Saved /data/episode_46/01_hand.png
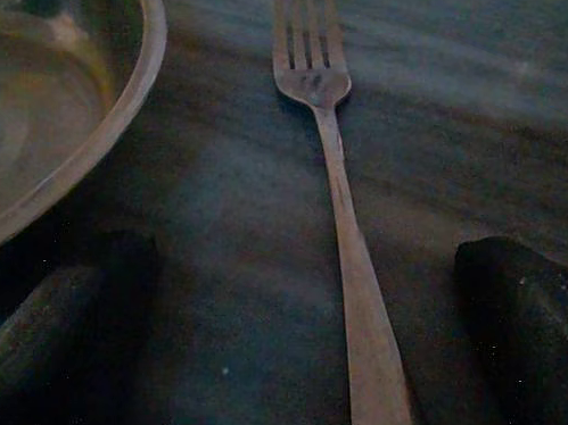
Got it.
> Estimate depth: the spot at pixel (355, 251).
The camera sees the spot at pixel (355, 251) at a depth of 10.3 centimetres.
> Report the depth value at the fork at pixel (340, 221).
Seen from the camera, the fork at pixel (340, 221) lies at a depth of 10.8 centimetres.
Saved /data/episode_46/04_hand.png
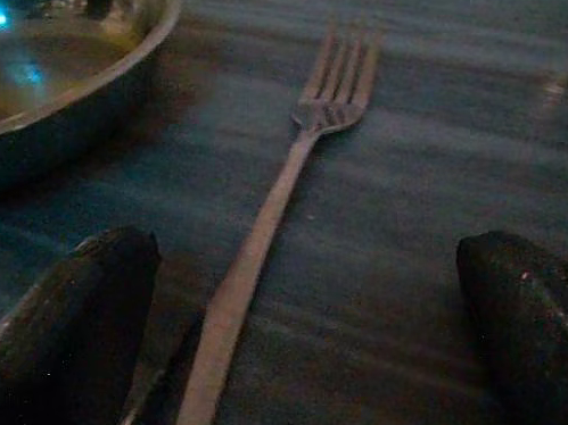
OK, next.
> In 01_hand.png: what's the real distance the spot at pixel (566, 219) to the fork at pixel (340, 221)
As the crow flies, the spot at pixel (566, 219) to the fork at pixel (340, 221) is 5.8 centimetres.
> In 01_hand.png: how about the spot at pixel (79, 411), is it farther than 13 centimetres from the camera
no
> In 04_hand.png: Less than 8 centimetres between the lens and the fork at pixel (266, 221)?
no
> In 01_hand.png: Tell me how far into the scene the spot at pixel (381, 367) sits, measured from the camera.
From where the picture was taken, the spot at pixel (381, 367) is about 8.7 centimetres away.
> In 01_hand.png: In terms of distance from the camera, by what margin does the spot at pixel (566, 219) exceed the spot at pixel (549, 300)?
With the spot at pixel (549, 300) set to zero depth, the spot at pixel (566, 219) sits at 4.5 centimetres.
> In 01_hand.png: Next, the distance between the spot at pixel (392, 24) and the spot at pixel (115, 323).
The spot at pixel (392, 24) and the spot at pixel (115, 323) sit about 14.0 centimetres from each other.
